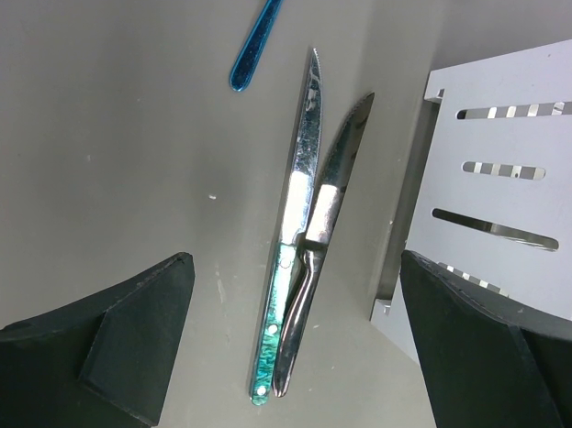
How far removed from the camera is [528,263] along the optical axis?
163 millimetres

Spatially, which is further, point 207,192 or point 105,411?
point 207,192

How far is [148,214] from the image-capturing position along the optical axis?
20.4 cm

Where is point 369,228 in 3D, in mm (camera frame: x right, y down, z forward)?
(59, 10, 254)

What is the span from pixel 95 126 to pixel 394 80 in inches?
7.24

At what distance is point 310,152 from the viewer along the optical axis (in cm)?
22.5

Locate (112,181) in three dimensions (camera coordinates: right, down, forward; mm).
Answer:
(-94, -18, 195)

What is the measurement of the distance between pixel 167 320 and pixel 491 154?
17.7 centimetres

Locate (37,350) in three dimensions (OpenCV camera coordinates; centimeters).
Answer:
(-4.3, 2.4, 6.2)

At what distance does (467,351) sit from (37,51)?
0.217 metres

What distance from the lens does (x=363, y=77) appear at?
9.03 inches

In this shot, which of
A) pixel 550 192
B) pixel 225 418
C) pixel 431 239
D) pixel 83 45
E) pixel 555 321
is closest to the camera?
pixel 555 321

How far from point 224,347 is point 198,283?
0.162 ft

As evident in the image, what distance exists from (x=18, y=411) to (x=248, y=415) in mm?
221

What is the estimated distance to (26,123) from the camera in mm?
177

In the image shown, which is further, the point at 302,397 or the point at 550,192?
the point at 302,397

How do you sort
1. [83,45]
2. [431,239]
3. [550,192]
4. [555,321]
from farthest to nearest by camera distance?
[431,239], [83,45], [550,192], [555,321]

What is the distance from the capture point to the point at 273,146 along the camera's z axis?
219mm

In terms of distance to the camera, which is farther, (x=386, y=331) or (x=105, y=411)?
(x=386, y=331)

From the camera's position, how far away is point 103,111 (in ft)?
0.612

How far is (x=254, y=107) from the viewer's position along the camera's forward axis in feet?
0.693

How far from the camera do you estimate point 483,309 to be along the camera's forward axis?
3.32 inches

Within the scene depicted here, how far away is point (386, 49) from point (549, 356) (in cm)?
21.6
